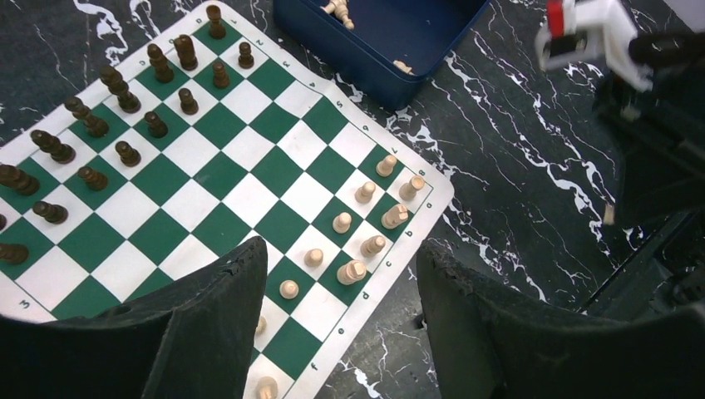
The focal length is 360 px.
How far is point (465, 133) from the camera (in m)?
0.400
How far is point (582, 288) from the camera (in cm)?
37.4
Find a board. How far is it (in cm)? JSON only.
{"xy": [258, 166], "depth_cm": 34.0}
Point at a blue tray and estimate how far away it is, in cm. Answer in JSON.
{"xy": [407, 31], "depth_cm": 42.3}
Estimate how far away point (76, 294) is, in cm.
28.0
